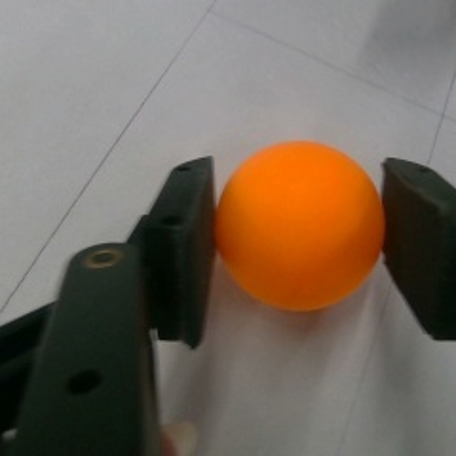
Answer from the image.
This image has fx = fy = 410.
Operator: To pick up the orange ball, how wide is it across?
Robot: 39mm
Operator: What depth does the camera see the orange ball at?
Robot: 87mm
